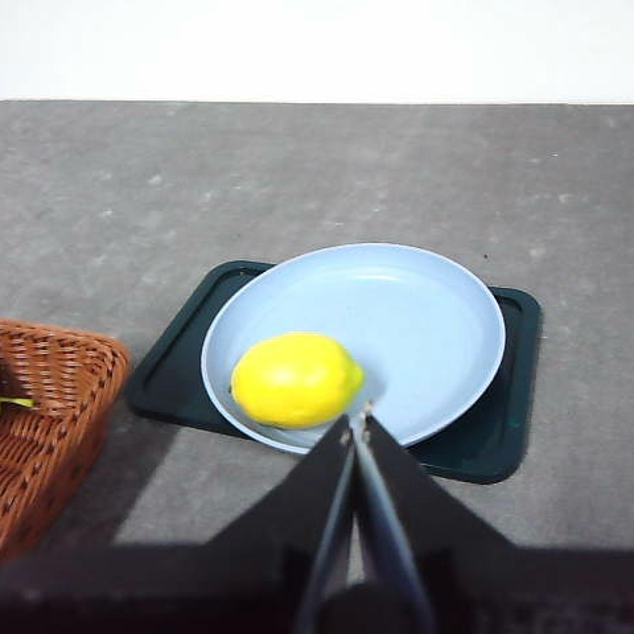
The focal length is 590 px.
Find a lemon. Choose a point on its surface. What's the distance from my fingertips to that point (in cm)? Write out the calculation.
Where the fingertips would meet: pixel (361, 458), depth ≈ 12.3 cm
Lemon: pixel (295, 381), depth ≈ 33.6 cm
Forward = object depth − fingertip depth = 33.6 − 12.3 = 21.3 cm
Right of the fingertips ≈ -3.6 cm
Down from the fingertips ≈ 0.8 cm
Total distance = √(forward² + right² + down²) = √(21.3² + (-3.6)² + 0.8²) = 21.6 cm
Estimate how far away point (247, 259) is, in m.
0.53
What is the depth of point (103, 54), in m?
0.82
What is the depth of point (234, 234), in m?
0.56
